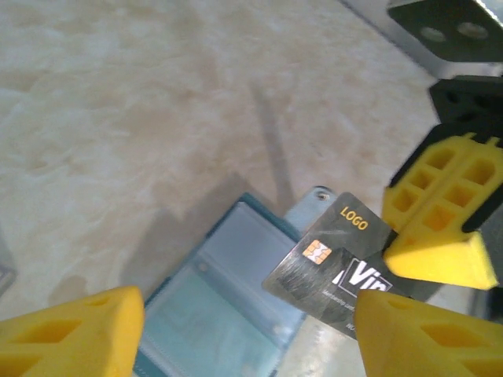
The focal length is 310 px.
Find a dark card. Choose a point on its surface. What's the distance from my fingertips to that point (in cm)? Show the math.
Where the fingertips would meet: pixel (248, 303), depth ≈ 9.4 cm
Dark card: pixel (330, 260), depth ≈ 13.1 cm
Ahead = object depth − fingertip depth = 13.1 − 9.4 = 3.7 cm
Right of the fingertips ≈ 3.5 cm
Down from the fingertips ≈ -0.5 cm
Total distance = √(ahead² + right² + down²) = √(3.7² + 3.5² + (-0.5)²) = 5.1 cm
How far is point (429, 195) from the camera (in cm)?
13.1
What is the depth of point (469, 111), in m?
0.15
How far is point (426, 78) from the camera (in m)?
0.51
